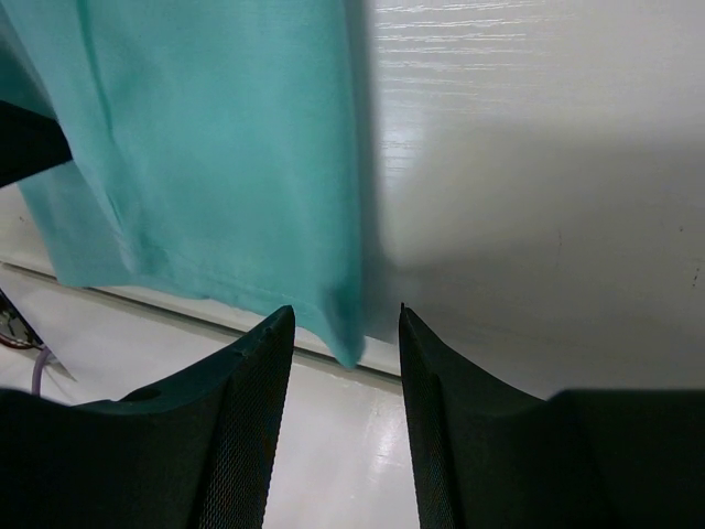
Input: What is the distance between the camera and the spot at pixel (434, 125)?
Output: ~11.4 centimeters
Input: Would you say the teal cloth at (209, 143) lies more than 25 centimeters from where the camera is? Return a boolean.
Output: false
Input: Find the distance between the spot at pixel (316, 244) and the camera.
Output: ~15.1 centimeters
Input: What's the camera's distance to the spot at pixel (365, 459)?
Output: ~22.1 centimeters
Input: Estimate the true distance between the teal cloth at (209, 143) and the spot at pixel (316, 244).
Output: ~5.2 centimeters
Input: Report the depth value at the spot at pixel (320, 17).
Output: ~10.9 centimeters
